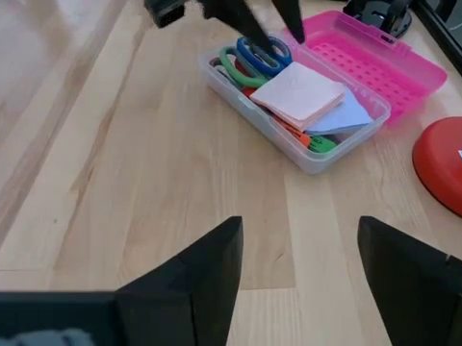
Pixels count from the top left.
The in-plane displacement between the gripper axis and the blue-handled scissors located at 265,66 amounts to 2cm to the left and 5cm up.
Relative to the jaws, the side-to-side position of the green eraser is 4cm to the right.
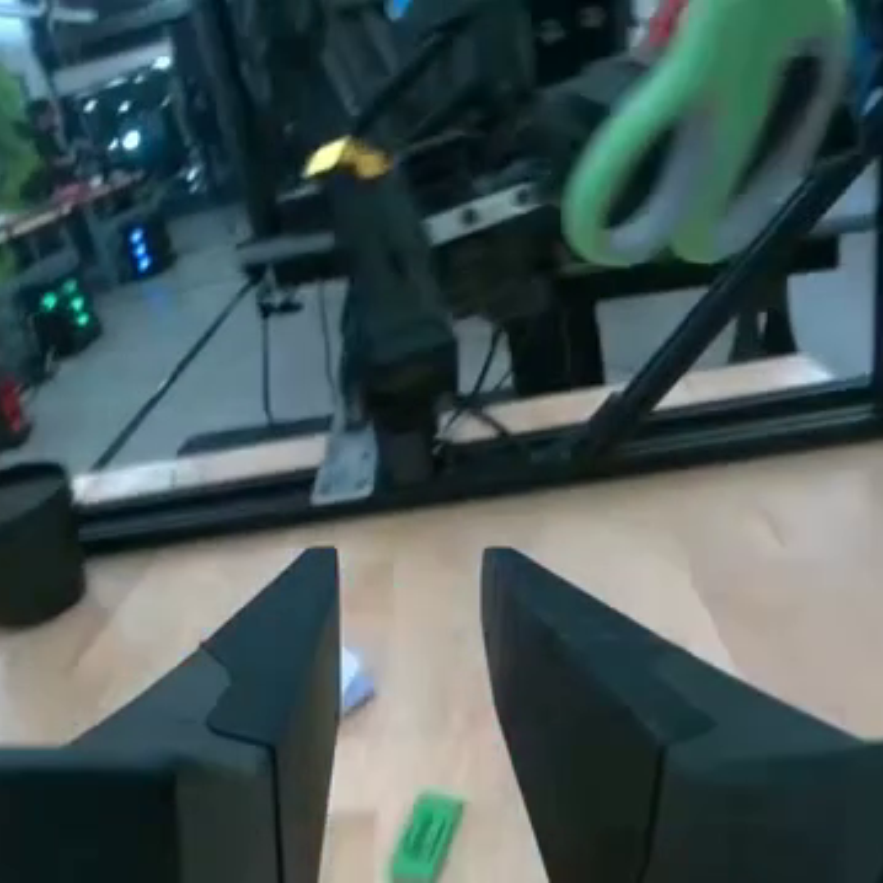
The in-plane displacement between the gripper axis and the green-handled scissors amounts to 7cm to the right and 7cm up.
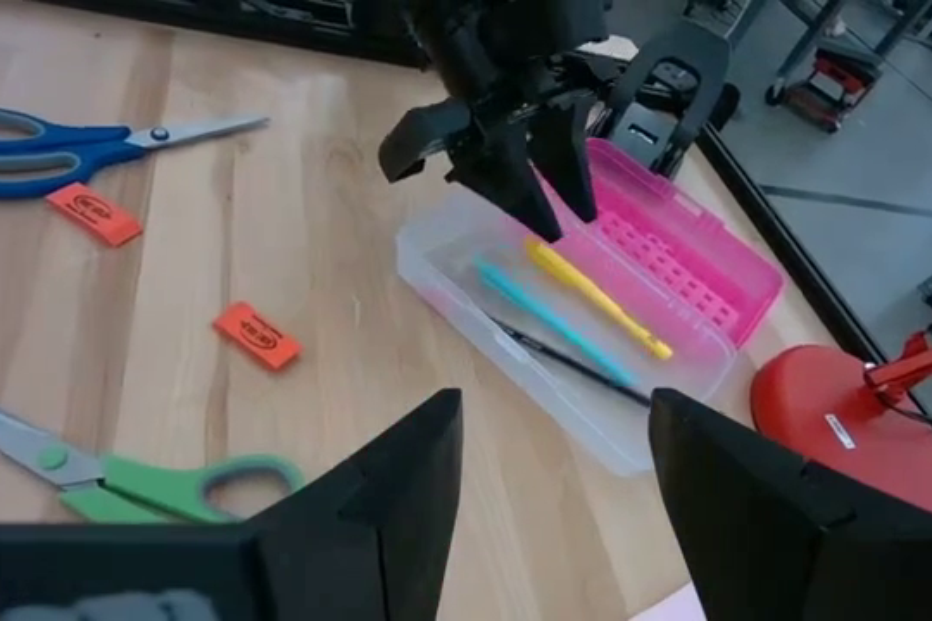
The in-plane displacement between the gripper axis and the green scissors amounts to 18cm to the left and 10cm down.
